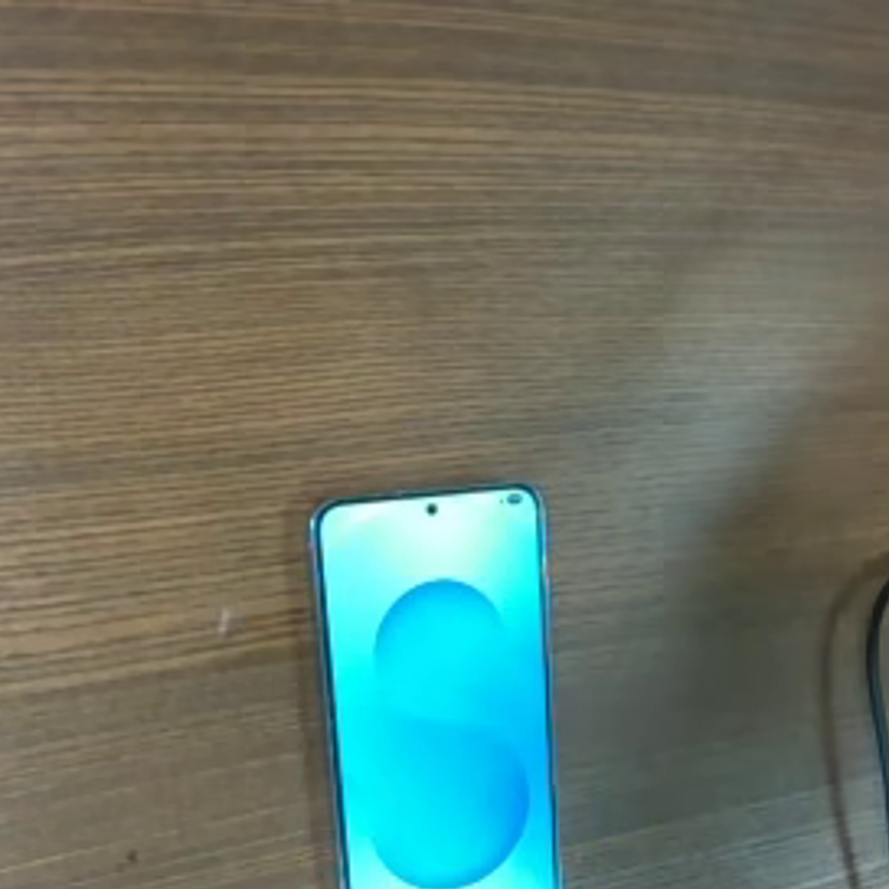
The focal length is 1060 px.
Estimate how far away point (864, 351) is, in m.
0.37
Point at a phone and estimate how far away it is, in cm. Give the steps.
Pixel: (429, 557)
Endpoints: (331, 743), (550, 725)
Size in pixels = √((550 - 331)² + (743 - 725)²) = 220 px
True size ≈ 6.8 cm
Distance = focal length × true size / size in pixels = 1060 × 6.8 / 220 = 32.8 cm
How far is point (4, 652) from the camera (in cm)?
27.1
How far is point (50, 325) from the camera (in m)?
0.27
